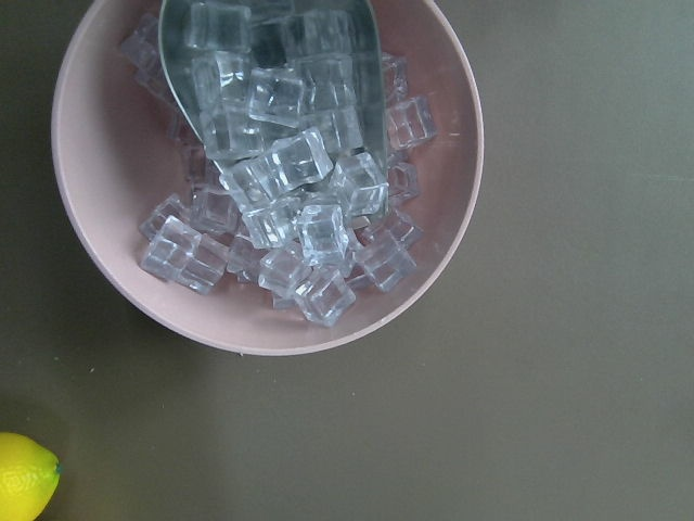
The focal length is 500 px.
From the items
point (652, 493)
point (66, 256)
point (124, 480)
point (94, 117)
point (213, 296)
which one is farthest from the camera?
point (652, 493)

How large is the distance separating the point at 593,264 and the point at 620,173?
68mm

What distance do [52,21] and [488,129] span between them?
28.4 cm

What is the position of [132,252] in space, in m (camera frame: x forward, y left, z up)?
(0.262, 0.113, 0.003)

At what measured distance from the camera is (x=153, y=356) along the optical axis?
339 mm

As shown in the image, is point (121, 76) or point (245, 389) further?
point (245, 389)

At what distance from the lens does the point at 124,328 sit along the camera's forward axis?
0.34 m

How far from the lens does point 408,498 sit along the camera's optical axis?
1.236ft

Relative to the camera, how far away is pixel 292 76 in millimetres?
239

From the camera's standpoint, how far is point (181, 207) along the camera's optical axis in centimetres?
28.3

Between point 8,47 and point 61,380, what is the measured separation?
21.3cm

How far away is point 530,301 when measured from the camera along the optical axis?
1.198 ft

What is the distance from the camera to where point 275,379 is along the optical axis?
352mm

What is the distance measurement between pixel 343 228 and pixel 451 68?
9.6cm

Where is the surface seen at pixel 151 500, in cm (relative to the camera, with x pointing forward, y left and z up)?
(35.3, 13.9, -17.1)

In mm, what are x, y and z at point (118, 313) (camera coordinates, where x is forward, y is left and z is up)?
(333, 152, -36)

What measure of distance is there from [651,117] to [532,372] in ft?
0.66

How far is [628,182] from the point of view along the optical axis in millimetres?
360

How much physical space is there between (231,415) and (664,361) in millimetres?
328

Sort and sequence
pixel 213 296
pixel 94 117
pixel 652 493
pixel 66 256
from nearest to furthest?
pixel 94 117, pixel 213 296, pixel 66 256, pixel 652 493

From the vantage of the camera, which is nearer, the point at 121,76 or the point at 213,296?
the point at 121,76

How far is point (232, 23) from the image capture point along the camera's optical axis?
0.23 metres

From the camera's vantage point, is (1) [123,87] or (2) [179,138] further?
(2) [179,138]
